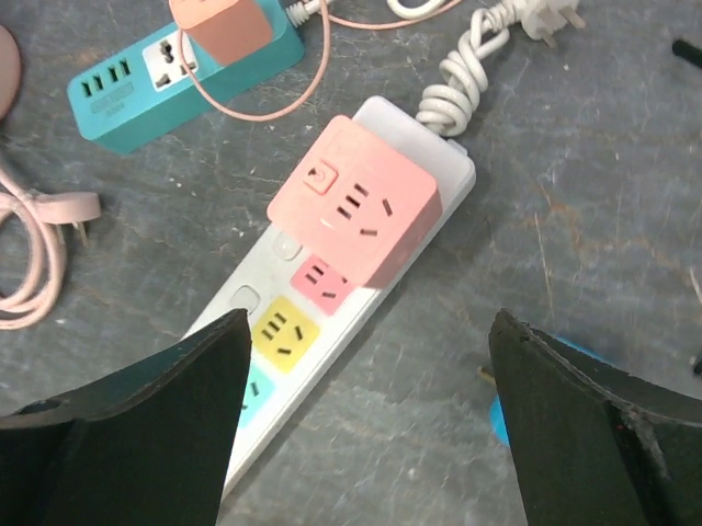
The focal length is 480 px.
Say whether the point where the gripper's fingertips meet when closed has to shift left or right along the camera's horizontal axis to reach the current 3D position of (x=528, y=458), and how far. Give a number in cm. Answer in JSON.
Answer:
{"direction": "right", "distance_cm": 3.6}

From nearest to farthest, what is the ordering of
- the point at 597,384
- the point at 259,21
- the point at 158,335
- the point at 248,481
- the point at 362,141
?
the point at 597,384 < the point at 362,141 < the point at 259,21 < the point at 248,481 < the point at 158,335

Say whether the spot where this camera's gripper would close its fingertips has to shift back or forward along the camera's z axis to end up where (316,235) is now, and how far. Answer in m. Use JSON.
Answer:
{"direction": "forward", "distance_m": 0.065}

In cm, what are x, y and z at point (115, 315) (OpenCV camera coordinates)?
(-16.5, 3.7, 34.0)

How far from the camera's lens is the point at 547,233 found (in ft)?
0.90

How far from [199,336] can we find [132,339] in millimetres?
248

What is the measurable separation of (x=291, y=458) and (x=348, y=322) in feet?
0.33

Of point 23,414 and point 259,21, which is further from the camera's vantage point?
point 259,21

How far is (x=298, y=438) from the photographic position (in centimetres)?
29.8

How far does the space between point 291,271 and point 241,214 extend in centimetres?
7.1

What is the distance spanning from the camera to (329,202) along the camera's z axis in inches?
8.43

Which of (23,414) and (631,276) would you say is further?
(631,276)

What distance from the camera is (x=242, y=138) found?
1.082 feet

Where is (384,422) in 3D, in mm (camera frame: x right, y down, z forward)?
(21, 97, 286)

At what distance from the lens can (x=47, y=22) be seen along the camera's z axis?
38.3cm

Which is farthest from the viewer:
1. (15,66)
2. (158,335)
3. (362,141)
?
(15,66)

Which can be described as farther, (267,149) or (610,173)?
(267,149)

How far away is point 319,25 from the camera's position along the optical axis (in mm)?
324

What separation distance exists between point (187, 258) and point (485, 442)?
0.23 meters

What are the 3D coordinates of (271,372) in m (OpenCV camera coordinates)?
(-0.045, 0.063, 0.275)

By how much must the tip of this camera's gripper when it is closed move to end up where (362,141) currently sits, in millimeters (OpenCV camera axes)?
(-1, -72, 64)

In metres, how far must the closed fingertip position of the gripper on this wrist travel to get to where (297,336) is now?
0.13

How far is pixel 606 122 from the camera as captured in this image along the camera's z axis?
10.71 inches

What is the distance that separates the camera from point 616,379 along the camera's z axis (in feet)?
0.29

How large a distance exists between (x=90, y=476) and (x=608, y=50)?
0.32m

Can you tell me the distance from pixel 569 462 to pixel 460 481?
0.677 feet

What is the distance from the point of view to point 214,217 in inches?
12.95
